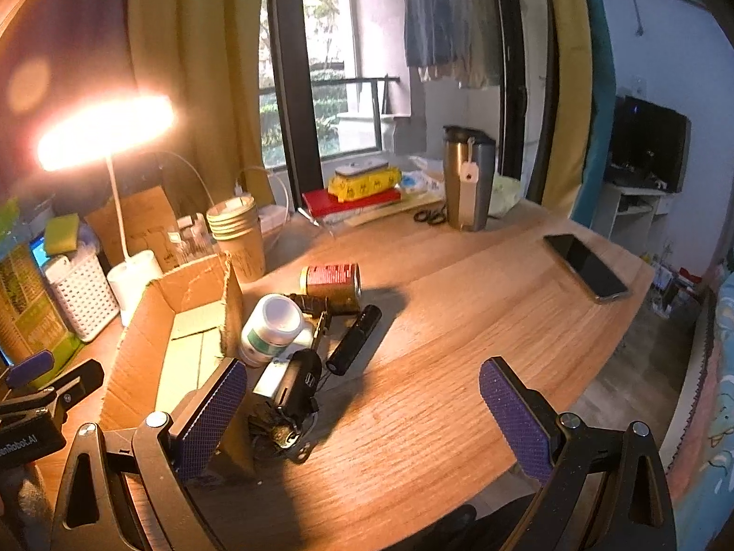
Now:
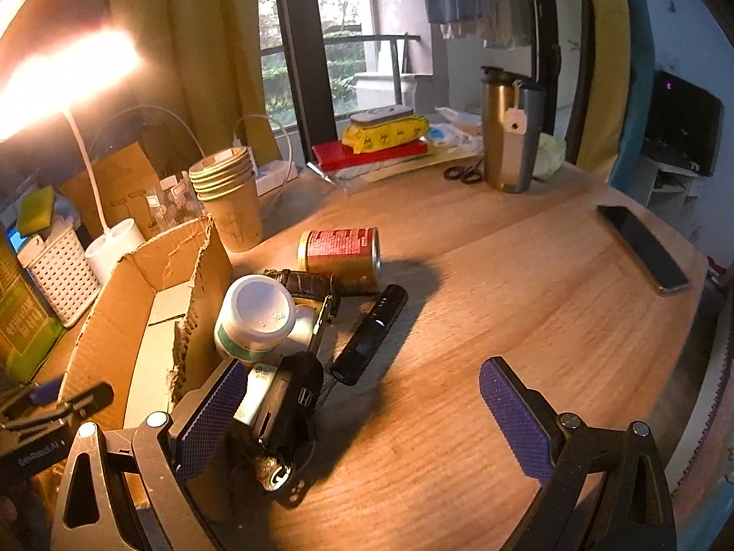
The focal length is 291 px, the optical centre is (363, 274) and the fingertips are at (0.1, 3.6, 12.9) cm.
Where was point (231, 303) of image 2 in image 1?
[262, 312]
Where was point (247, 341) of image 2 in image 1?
[272, 338]
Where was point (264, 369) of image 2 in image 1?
[280, 361]
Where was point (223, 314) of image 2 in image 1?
[252, 321]
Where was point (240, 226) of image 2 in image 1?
[248, 262]
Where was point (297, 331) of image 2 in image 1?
[301, 337]
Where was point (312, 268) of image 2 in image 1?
[311, 293]
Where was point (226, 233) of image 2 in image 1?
[237, 267]
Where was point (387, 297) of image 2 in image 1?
[366, 314]
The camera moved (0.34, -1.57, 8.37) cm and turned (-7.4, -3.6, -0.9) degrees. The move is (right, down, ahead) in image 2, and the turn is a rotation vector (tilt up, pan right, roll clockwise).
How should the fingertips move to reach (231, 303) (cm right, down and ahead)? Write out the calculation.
Same point in image 1: (262, 312)
Lens distortion: small
Without the rotation = (262, 312) rotated by (7.4, 3.6, 0.9) degrees = (283, 272)
Parallax in x = 283 - 231 = 52 px
Pixels from centre = 283 - 363 = -80 px
Depth = (focal length · move right - pixels from centre · move ahead) / parallax = (291 · 0.34 - (-80) · 8.37) / 52 = (98.94 - (-669.6)) / 52 = 768.54 / 52 = 14.8 cm
Right of the camera ≈ -7.2 cm
Down from the camera ≈ 1.6 cm
From the fingertips = (right, down, depth) - fingertips = (-7.2, 1.6, 14.8) - (0.1, 3.6, 12.9) = (-7.3, -2.0, 1.9) cm
Is that point where the fingertips would close? no
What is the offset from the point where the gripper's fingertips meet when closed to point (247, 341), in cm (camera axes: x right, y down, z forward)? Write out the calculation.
Same point in image 1: (272, 338)
Lens distortion: small
Without the rotation = (272, 338) rotated by (7.4, 3.6, 0.9) degrees = (293, 297)
Parallax in x = 293 - 247 = 46 px
Pixels from centre = 293 - 363 = -70 px
Depth = (focal length · move right - pixels from centre · move ahead) / parallax = (291 · 0.34 - (-70) · 8.37) / 46 = (98.94 - (-585.9)) / 46 = 684.84 / 46 = 14.9 cm
Right of the camera ≈ -6.4 cm
Down from the camera ≈ 3.7 cm
From the fingertips = (right, down, depth) - fingertips = (-6.4, 3.7, 14.9) - (0.1, 3.6, 12.9) = (-6.5, 0.1, 2.0) cm
Is that point where the fingertips would close? no
